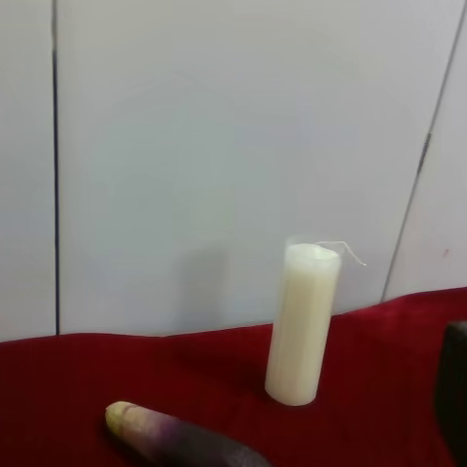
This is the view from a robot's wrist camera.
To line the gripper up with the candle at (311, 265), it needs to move 11.3cm to the right.
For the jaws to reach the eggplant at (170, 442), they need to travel 0.4cm to the left, 25.1cm down and 25.2cm forward.
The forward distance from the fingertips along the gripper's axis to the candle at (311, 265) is 33.9cm.
